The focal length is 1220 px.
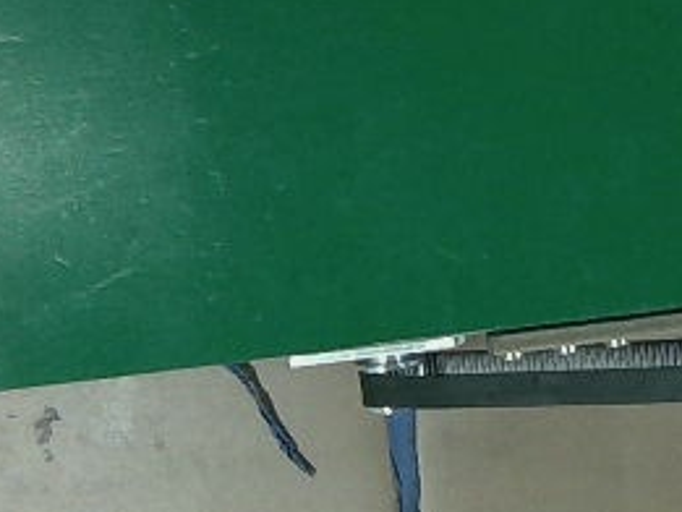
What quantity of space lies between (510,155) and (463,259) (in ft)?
0.099

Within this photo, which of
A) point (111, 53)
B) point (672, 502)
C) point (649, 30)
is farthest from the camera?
point (672, 502)

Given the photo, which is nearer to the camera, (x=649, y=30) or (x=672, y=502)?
(x=649, y=30)

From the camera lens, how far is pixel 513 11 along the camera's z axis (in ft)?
1.008

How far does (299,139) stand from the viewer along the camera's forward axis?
320 millimetres

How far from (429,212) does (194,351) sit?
0.240 feet

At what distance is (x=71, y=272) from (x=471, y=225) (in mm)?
107

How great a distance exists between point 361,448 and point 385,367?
0.212 ft

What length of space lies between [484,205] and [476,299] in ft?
0.082

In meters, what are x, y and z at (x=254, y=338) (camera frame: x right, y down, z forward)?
(-0.023, 0.022, 0.329)

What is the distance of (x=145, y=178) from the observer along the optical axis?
1.075 ft

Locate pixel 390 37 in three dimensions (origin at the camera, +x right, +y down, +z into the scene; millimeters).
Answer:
(13, -56, 313)

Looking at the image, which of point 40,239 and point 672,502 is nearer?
point 40,239

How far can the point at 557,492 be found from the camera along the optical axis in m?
0.399

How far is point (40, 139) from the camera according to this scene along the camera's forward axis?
0.330 meters

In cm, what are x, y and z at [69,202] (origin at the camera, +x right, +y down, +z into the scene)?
(-7.1, -1.4, 33.1)

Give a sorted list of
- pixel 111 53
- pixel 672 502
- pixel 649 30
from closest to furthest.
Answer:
pixel 649 30 < pixel 111 53 < pixel 672 502

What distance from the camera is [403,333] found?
322mm

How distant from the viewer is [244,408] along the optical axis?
1.344 ft

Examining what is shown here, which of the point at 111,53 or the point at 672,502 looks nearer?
the point at 111,53

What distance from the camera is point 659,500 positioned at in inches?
15.55

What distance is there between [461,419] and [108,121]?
0.152m

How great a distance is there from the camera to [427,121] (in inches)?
12.40
